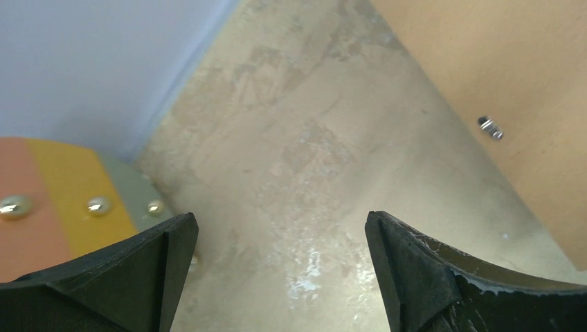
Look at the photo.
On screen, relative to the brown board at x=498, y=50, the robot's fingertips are lower.
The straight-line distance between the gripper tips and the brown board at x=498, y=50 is 19.2 cm.
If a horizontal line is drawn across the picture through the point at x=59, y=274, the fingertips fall above it.
